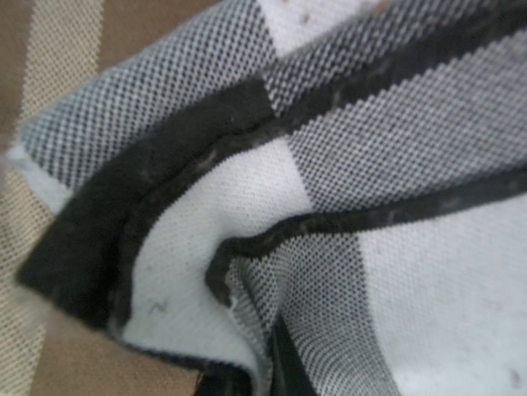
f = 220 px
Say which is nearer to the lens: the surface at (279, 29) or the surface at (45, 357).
surface at (279, 29)

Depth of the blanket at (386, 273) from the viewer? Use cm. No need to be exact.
8

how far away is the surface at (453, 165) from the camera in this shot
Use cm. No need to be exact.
7

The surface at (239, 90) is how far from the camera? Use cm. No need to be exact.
6

